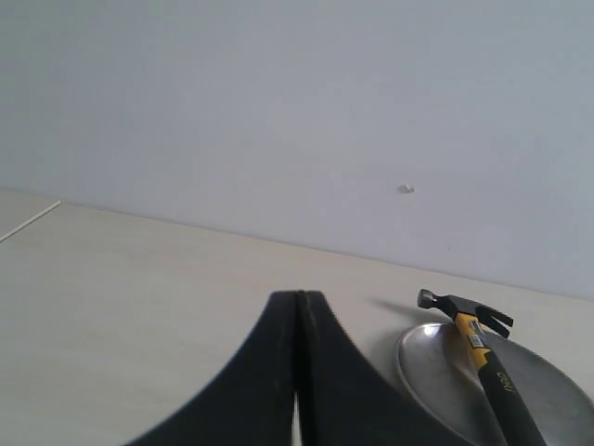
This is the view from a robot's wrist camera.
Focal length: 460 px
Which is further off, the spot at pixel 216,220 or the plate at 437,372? the spot at pixel 216,220
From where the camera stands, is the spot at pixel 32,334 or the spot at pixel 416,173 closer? the spot at pixel 32,334
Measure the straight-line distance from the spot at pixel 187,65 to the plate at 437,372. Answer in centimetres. approximately 48.7 centimeters
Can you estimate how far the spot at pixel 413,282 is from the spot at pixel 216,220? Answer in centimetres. approximately 30.9 centimeters
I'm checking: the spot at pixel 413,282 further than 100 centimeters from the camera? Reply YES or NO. NO
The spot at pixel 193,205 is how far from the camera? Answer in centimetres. approximately 70.2 centimeters
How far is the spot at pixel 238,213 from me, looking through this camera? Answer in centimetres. approximately 70.1 centimeters
